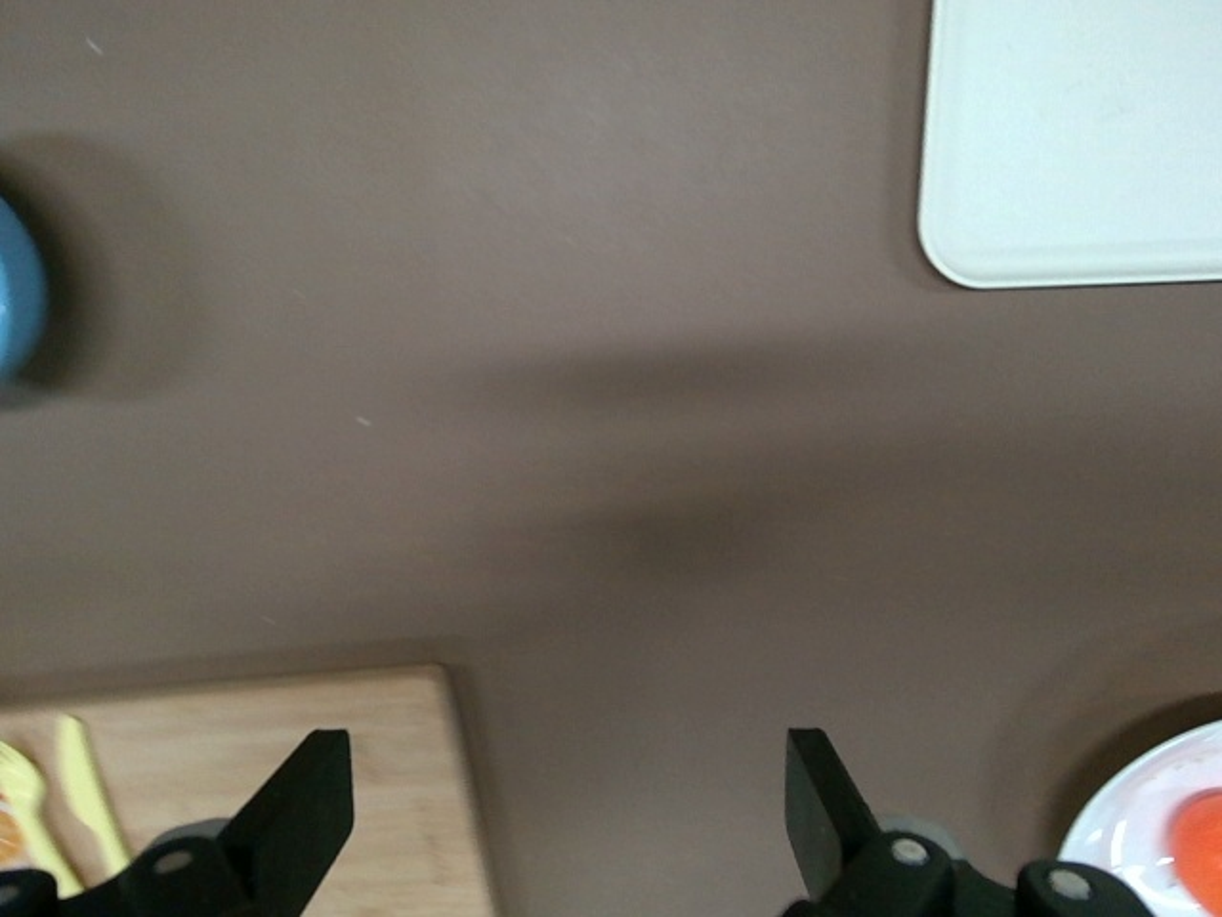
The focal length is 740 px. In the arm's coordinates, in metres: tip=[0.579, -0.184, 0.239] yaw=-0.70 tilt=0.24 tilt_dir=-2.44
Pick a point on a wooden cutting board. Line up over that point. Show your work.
Wooden cutting board: at (184, 755)
Where the gripper would land: (615, 436)
Error right in the image ≈ -0.266 m
Error up in the image ≈ -0.194 m
Image right, in the arm's axes = (cos(yaw), sin(yaw)) = (cos(-0.70), sin(-0.70)) = (0.765, -0.644)
Image up, in the arm's axes = (-sin(yaw), cos(yaw)) = (0.644, 0.765)
Move = error right * image right + error up * image up = -0.266 * (0.765, -0.644) + (-0.194) * (0.644, 0.765) = (-0.328, 0.023) m
Goal = tip + move = (0.579, -0.184) + (-0.328, 0.023) = (0.251, -0.161) m
Distance to move = sqrt((-0.328)^2 + 0.023^2) = 0.329 m
Lined up to begin with (within 0.02 m)? 0.329 >= 0.02, so no
